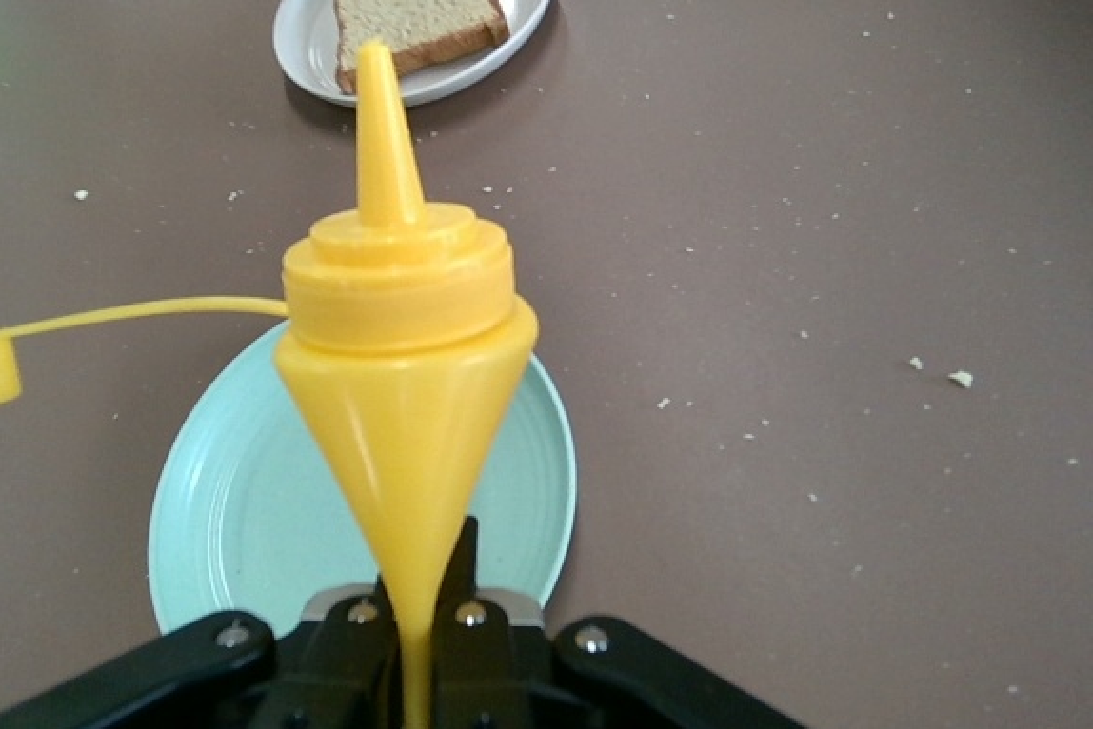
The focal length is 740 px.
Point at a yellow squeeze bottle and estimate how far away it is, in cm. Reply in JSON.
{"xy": [404, 347], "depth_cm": 12.1}
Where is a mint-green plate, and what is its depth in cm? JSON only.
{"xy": [252, 528], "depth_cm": 34.7}
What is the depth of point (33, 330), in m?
0.448
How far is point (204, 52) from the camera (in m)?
0.558
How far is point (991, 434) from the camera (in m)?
0.292
